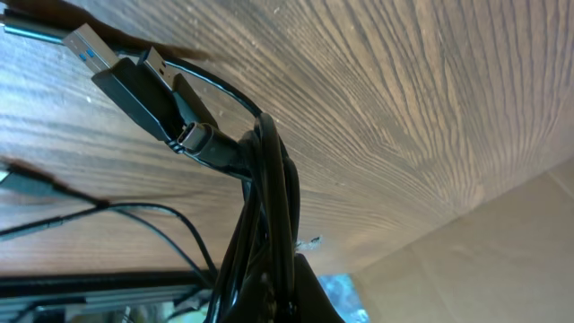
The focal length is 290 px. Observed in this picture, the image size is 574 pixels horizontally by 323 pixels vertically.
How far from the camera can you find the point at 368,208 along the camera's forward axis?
0.440 meters

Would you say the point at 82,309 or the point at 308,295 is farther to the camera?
the point at 82,309

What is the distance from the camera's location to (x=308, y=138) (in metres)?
0.238

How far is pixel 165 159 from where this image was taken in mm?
198

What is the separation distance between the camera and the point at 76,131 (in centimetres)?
15.5

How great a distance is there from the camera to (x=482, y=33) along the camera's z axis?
0.208 meters

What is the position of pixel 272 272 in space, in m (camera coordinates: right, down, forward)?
(-0.004, 0.028, 0.074)

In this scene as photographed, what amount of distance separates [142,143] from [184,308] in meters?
0.320

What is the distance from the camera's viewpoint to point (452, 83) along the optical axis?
9.76 inches

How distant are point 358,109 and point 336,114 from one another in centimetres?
1.9

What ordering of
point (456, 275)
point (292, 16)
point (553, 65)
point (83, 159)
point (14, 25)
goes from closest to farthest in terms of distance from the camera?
1. point (14, 25)
2. point (292, 16)
3. point (83, 159)
4. point (553, 65)
5. point (456, 275)

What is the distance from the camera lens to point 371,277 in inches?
35.20

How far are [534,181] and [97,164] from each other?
0.913 metres

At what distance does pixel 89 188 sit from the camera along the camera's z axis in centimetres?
19.3

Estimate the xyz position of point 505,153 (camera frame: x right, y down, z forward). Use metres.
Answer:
(0.356, -0.013, 0.472)

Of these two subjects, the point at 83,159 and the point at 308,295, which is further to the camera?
the point at 83,159

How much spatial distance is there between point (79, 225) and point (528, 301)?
2.923 feet

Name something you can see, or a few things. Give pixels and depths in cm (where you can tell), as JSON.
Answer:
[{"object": "worktop", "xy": [404, 108], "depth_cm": 25.1}, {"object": "cables", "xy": [265, 206]}]
